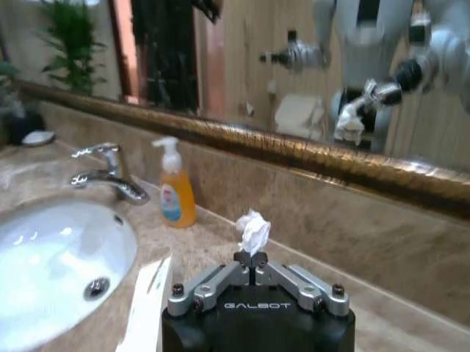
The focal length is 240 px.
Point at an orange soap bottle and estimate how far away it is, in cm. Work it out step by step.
Pixel: (177, 197)
Endpoints: (160, 185), (189, 180)
Span in pixels = √((189 − 160)² + (185 − 180)²) = 29 px
Physical span ≈ 6.5 cm
Depth = focal length × physical span / span in pixels = 240 × 6.5 / 29 = 53.8 cm
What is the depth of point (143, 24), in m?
1.454
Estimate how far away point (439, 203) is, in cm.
33.0
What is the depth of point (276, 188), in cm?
47.5
